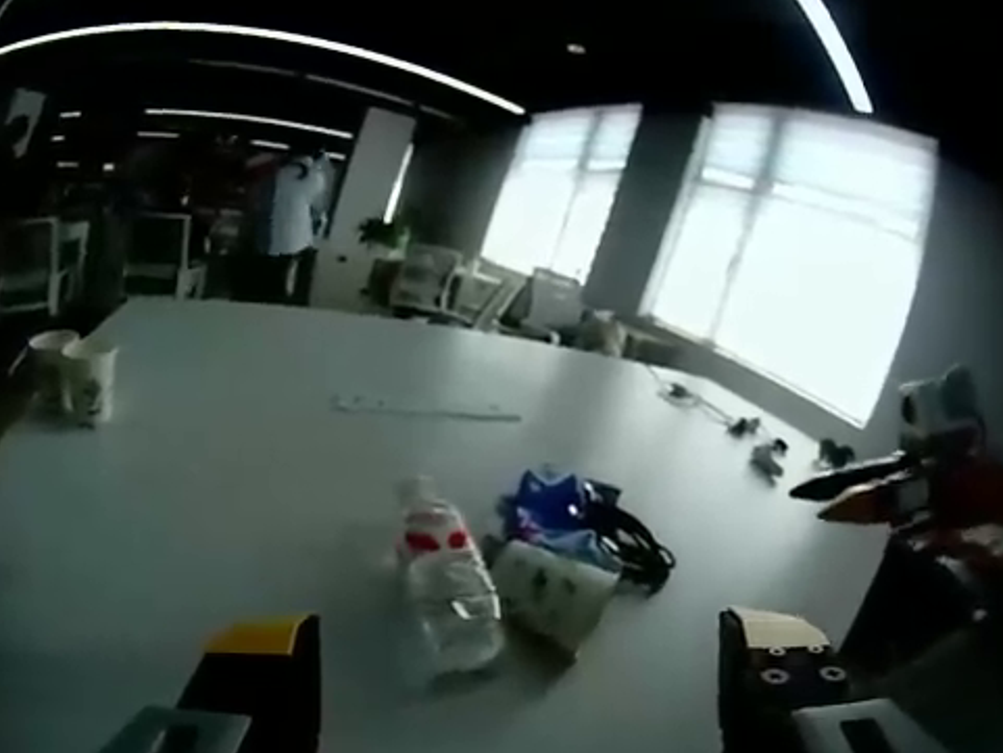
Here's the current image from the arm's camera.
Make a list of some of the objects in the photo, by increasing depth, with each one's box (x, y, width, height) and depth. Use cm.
1. clear plastic bottle: [398, 478, 105, 196], 26.7 cm
2. white paper cup: [490, 540, 127, 115], 28.2 cm
3. black cable: [586, 499, 90, 95], 41.9 cm
4. white chair: [125, 213, 81, 85], 165.1 cm
5. white chair: [525, 269, 59, 63], 252.9 cm
6. green potted plant: [359, 217, 50, 33], 325.7 cm
7. white chair: [388, 244, 77, 71], 326.2 cm
8. white chair: [450, 263, 57, 52], 333.8 cm

